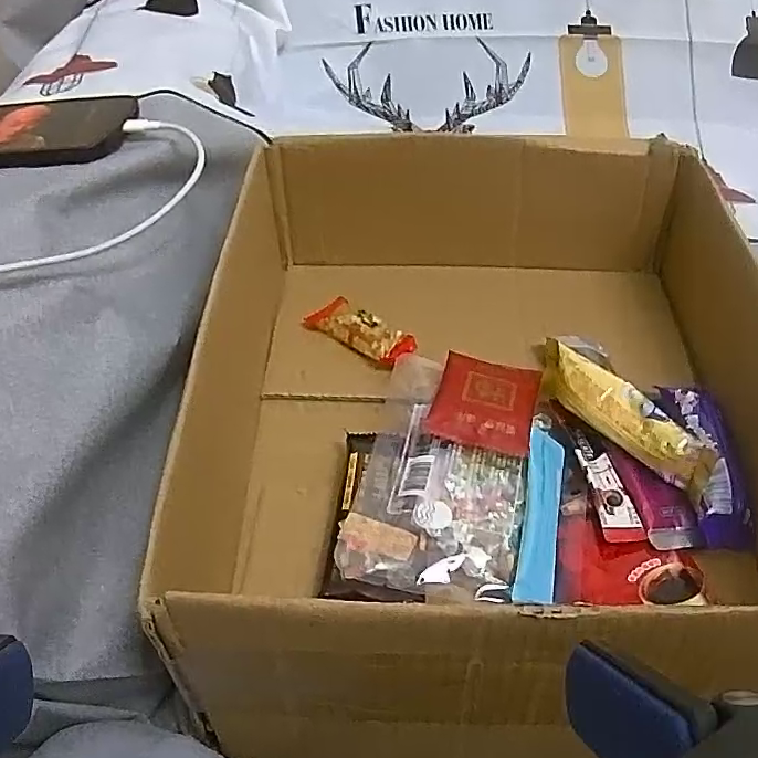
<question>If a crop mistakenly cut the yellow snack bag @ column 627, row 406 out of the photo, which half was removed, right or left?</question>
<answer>right</answer>
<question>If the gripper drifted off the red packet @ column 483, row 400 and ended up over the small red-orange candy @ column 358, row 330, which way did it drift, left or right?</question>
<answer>left</answer>
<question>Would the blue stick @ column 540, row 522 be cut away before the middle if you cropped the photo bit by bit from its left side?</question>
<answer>no</answer>
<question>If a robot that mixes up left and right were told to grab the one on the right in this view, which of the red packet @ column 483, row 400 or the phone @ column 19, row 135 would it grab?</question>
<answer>the phone</answer>
